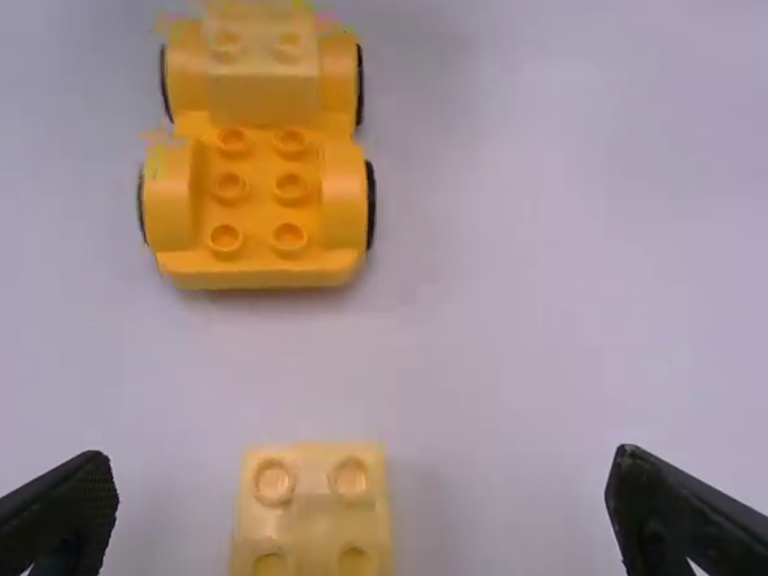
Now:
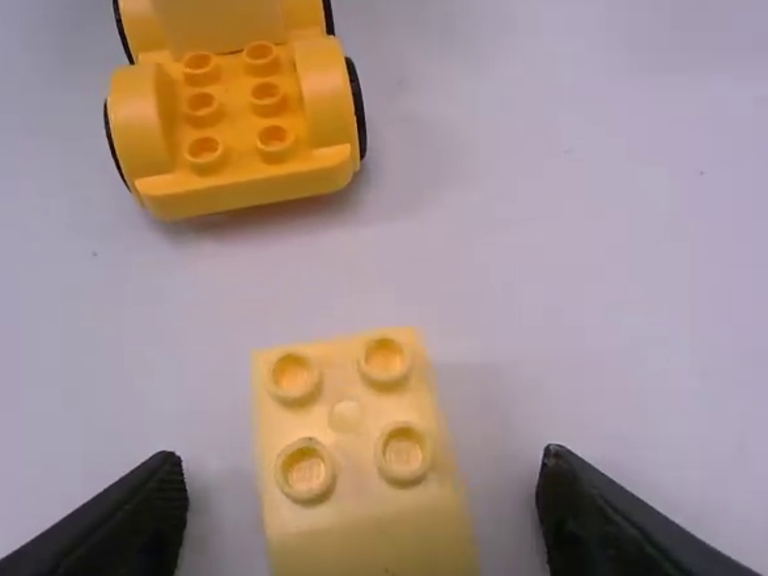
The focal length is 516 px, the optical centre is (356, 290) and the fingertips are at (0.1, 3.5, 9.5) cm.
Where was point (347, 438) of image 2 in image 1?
[310, 546]
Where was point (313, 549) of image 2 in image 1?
out of view
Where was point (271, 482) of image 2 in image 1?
out of view
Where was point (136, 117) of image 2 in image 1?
[169, 194]
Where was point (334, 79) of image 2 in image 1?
[352, 186]
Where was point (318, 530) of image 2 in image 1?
out of view
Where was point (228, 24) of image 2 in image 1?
[266, 105]
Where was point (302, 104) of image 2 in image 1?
[321, 203]
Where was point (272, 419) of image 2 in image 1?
[251, 519]
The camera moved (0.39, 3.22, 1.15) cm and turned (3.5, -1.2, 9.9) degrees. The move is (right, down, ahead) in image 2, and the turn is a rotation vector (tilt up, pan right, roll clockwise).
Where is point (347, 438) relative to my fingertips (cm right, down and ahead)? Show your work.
Match in image 1: (310, 546)
Lens distortion: small
Without the rotation = (310, 546) rotated by (-3.5, 1.2, -9.9) degrees = (368, 590)
Shift in y = 590 - 438 = 152 px
Pixels from centre = 590 - 290 = 300 px
Depth = (focal length · move down - pixels from centre · move ahead) / shift = (516 · 3.22 - 300 · 1.15) / 152 = (1661.52 - 345) / 152 = 1316.52 / 152 = 8.7 cm
Right of the camera = (x - centre x) · depth / focal length = (347 - 356) · 8.7 / 516 = -0.2 cm
Down from the camera = (y - centre y) · depth / focal length = (438 - 290) · 8.7 / 516 = 2.5 cm
From the fingertips = (right, down, depth) - fingertips = (-0.2, 2.5, 8.7) - (0.1, 3.5, 9.5) = (-0.3, -1.0, -0.8) cm
Between the fingers? maybe
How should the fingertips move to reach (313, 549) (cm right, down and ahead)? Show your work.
Match in image 1: out of view, so can't triangulate
Depth by eye ≈ 7.8 cm
Right of the camera = (x - centre x) · depth / focal length = (313 - 356) · 7.8 / 516 = -0.6 cm
Down from the camera = (y - centre y) · depth / focal length = (549 - 290) · 7.8 / 516 = 3.9 cm
From the fingertips = (right, down, depth) - fingertips = (-0.6, 3.9, 7.8) - (0.1, 3.5, 9.5) = (-0.7, 0.4, -1.7) cm
Between the fingers? yes
